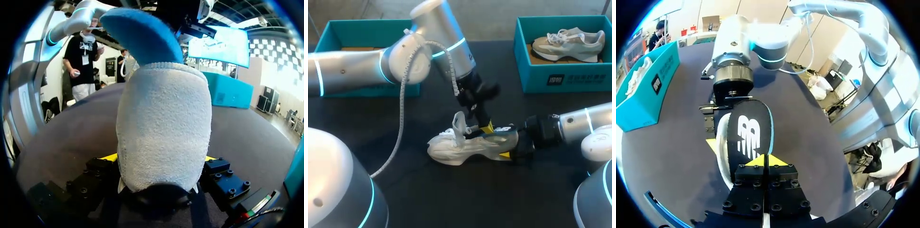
[INFO] depth reading for the black insole @ <749, 137> (cm): 11.7
[INFO] pixel <724, 97> depth (cm): 17.4
[INFO] depth reading for pixel <721, 42> (cm): 16.6
[INFO] range to pixel <843, 141> (cm): 55.1
[INFO] pixel <803, 58> distance from viewpoint (cm): 210.3
[INFO] est. distance pixel <724, 97> to pixel <818, 102> (cm): 201.1
